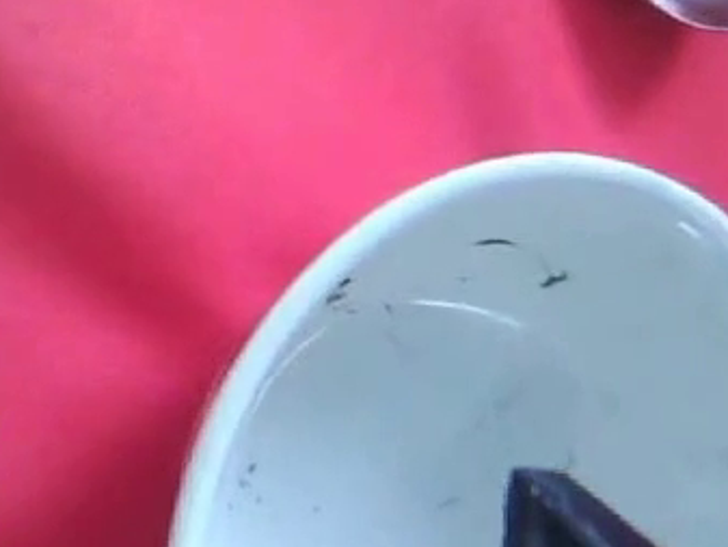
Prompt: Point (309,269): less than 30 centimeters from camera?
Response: Yes

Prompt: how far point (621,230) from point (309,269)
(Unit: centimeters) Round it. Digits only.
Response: 6

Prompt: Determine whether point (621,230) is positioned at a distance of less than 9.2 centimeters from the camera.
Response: No

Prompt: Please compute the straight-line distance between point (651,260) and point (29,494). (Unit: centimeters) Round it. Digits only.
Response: 12

